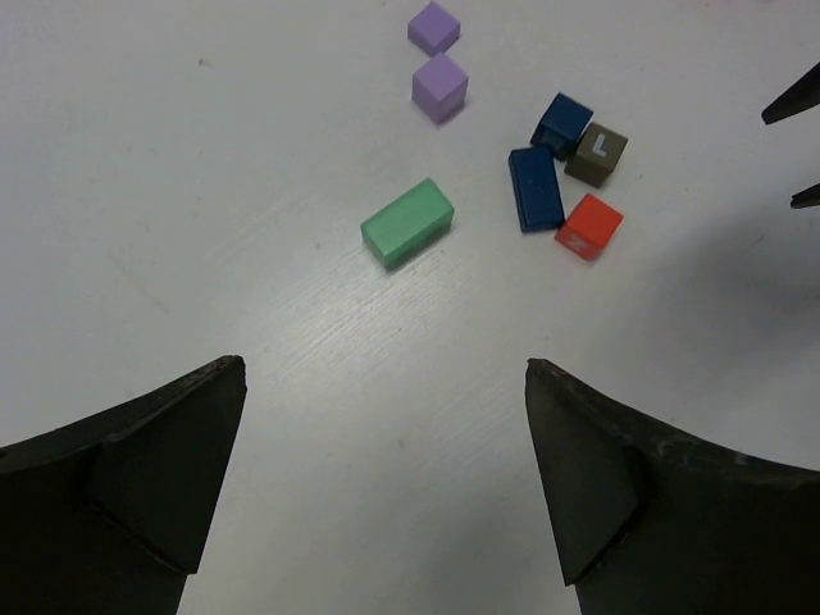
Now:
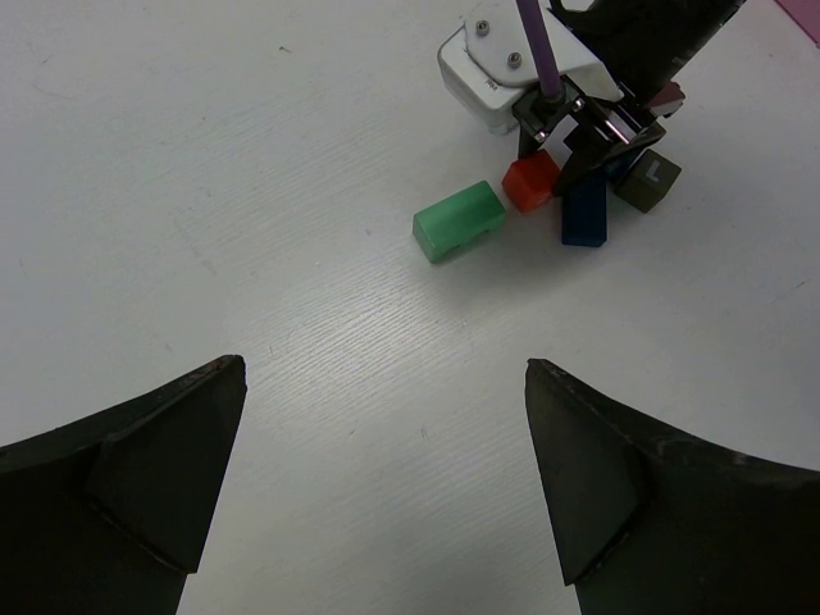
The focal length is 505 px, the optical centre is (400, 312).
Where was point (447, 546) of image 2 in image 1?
[439, 554]
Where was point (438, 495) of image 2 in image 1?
[424, 504]
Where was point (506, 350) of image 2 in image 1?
[474, 348]
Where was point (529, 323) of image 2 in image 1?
[494, 318]
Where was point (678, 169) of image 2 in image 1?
[624, 140]
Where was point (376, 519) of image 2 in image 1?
[364, 538]
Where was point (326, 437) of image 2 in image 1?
[303, 463]
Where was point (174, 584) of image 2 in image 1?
on the gripper
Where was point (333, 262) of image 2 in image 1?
[286, 282]
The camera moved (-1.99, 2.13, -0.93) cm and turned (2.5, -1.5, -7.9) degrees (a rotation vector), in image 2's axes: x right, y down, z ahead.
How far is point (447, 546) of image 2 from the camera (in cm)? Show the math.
In image 1: (439, 554)
Lens distortion: small
With the camera's turn undone = (439, 554) rotated by (-2.5, 1.5, 7.9) degrees = (417, 586)
Shift in y = 586 − 546 = 40 px
Pixels from centre = 586 − 312 = 274 px
Depth = (focal length × move down − pixels from centre × move ahead) / shift = (505 × 2.13 − 274 × (-0.93)) / 40 = (1075.65 − (-254.82)) / 40 = 1330.47 / 40 = 33.3 cm
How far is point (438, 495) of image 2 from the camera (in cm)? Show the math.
In image 1: (424, 504)
Lens distortion: small
With the camera's turn undone = (424, 504) rotated by (-2.5, 1.5, 7.9) degrees = (409, 532)
Shift in y = 532 − 495 = 37 px
Pixels from centre = 532 − 312 = 220 px
Depth = (focal length × move down − pixels from centre × move ahead) / shift = (505 × 2.13 − 220 × (-0.93)) / 37 = (1075.65 − (-204.6)) / 37 = 1280.25 / 37 = 34.6 cm
